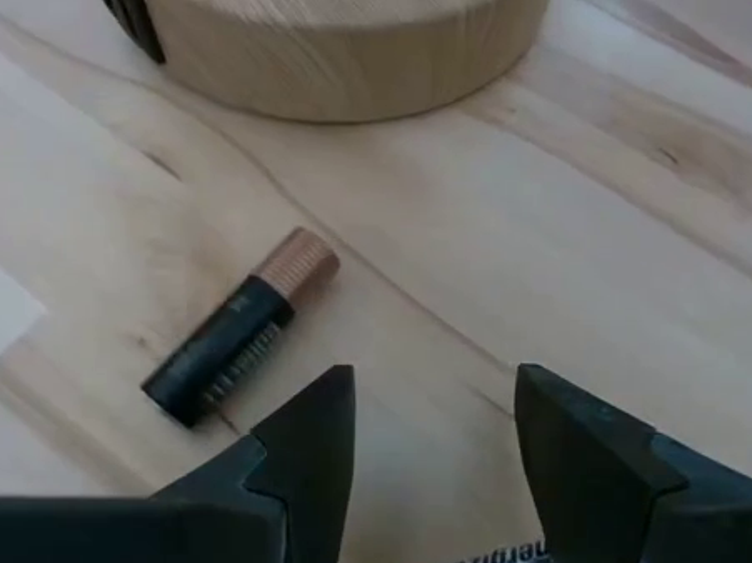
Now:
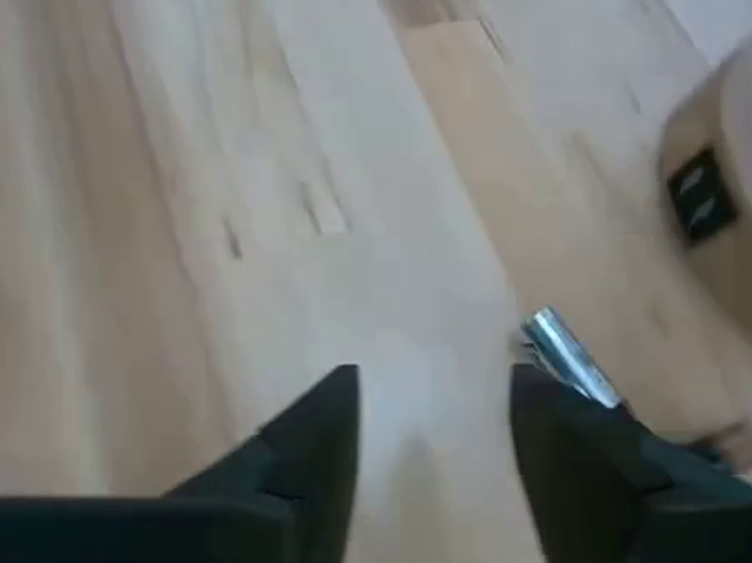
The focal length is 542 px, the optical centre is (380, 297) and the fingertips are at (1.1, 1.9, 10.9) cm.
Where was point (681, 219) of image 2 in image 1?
[132, 33]
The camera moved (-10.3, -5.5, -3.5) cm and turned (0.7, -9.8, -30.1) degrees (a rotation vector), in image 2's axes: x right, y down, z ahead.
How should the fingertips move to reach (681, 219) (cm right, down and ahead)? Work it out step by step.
Same point in image 1: (132, 33)
Lens distortion: small
Corrected for the turn = (132, 33) rotated by (-0.7, 9.8, 30.1) degrees = (387, -11)
Parallax in x = 387 − 681 = -294 px
Pixels from centre = 387 − 380 = 7 px
Depth = (focal length × move right − pixels from centre × move ahead) / parallax = (542 × (-10.3) − 7 × (-3.5)) / (-294) = (-5582.6 − (-24.5)) / (-294) = -5558.1 / (-294) = 18.9 cm
Right of the camera = (x − centre x) × depth / focal length = (681 − 380) × 18.9 / 542 = 10.5 cm
Down from the camera = (y − centre y) × depth / focal length = (219 − 297) × 18.9 / 542 = -2.7 cm
Offset = (right, down, depth) − fingertips = (10.5, -2.7, 18.9) − (1.1, 1.9, 10.9) = (9.4, -4.6, 8.0) cm
Between the fingers? no
